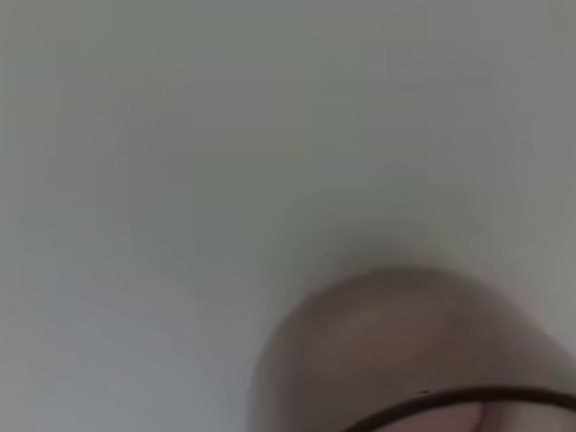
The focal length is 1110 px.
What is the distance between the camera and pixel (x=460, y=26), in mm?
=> 225 millimetres or so.
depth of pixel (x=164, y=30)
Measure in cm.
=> Close to 22.2 centimetres.
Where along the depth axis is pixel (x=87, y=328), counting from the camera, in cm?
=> About 23.0 centimetres from the camera.
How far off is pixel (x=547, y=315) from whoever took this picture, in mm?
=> Its depth is about 235 millimetres.
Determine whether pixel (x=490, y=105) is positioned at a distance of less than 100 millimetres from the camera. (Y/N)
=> N
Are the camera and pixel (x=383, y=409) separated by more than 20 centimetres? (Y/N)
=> N
